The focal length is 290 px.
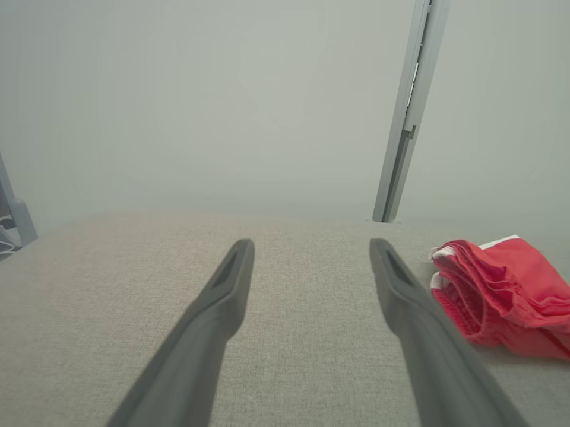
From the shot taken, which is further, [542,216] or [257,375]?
[542,216]

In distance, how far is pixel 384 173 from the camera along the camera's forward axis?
73.8 cm

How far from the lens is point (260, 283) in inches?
12.26

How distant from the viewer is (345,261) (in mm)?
355

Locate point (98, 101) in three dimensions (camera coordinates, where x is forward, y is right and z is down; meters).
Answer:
(0.692, -0.413, -0.250)

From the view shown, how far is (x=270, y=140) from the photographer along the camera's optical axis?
2.348 ft

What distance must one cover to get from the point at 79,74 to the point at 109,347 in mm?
661

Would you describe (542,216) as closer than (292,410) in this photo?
No

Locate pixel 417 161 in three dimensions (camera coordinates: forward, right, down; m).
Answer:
(0.725, 0.340, -0.135)

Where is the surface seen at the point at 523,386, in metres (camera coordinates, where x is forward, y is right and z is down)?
(0.201, 0.190, 0.139)

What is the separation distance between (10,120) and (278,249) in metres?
0.746

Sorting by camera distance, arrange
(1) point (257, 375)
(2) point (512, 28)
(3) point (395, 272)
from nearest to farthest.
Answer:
(3) point (395, 272) → (1) point (257, 375) → (2) point (512, 28)

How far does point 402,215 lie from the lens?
2.564ft

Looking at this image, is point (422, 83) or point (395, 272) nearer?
point (395, 272)

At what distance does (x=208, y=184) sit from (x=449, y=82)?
63.2 centimetres

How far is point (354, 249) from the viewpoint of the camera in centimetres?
38.6

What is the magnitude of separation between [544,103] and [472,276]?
0.708 m

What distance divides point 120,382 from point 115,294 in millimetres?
105

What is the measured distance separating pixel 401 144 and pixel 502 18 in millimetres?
339

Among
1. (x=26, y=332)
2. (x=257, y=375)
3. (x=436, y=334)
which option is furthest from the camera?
(x=26, y=332)

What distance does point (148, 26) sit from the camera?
0.628m

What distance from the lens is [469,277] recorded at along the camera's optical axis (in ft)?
0.780

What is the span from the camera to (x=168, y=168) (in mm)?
752
